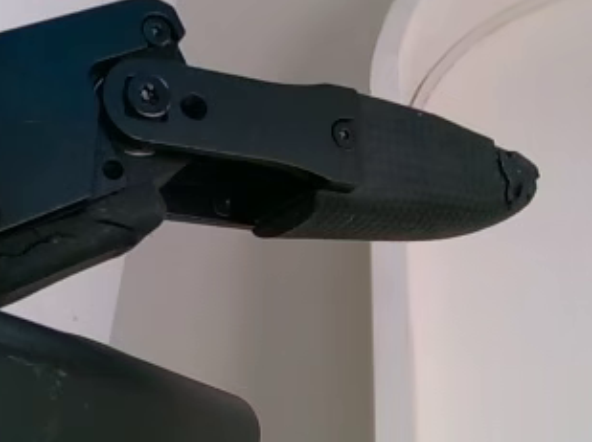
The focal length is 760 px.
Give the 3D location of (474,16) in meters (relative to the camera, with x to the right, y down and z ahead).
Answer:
(0.245, -0.286, 1.083)

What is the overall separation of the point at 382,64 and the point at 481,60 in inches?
9.92

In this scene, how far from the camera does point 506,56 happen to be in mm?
1084

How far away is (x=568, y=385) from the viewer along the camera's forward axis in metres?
0.82

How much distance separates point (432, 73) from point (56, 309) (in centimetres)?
66.5

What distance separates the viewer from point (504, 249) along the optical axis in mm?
917

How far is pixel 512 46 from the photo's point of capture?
1.09m

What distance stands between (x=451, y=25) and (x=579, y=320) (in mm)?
438

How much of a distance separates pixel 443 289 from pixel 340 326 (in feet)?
0.41

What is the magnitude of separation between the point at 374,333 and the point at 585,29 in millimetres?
608

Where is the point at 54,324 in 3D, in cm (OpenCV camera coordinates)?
(-19.4, 8.3, 58.8)

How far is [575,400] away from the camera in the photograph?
2.673 feet

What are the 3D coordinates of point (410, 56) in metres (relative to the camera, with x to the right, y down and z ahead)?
(0.142, -0.207, 0.970)

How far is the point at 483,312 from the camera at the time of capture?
0.88 metres

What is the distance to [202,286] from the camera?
3.103 feet

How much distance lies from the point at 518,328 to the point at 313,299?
0.23m

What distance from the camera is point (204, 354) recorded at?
2.945 feet

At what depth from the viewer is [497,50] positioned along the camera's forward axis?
3.578ft
